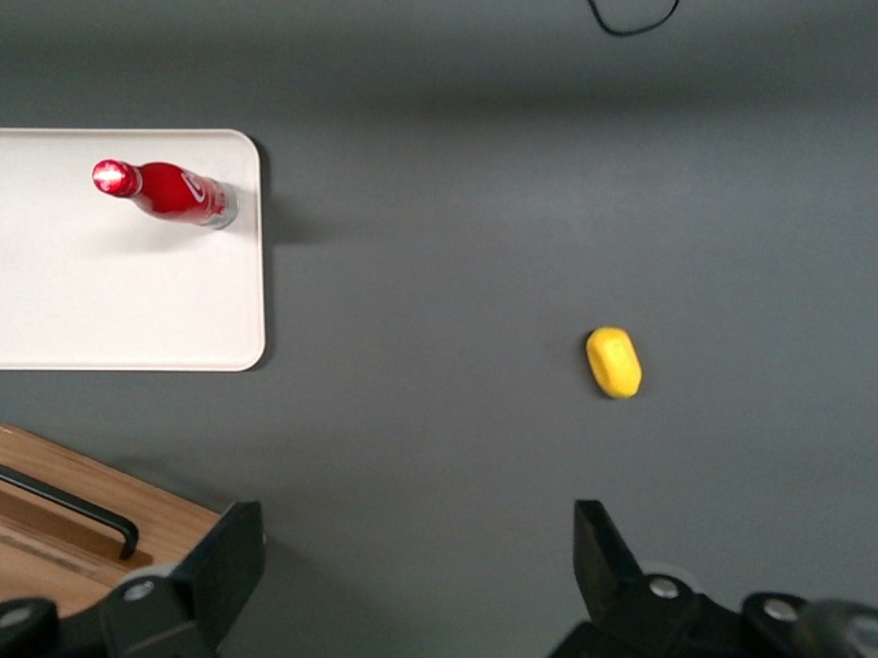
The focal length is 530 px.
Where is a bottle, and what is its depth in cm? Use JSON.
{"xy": [169, 192], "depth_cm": 45.6}
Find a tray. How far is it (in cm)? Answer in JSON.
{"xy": [111, 287], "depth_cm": 59.7}
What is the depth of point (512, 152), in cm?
58.5
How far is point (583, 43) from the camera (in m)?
0.57
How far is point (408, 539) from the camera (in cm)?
63.2
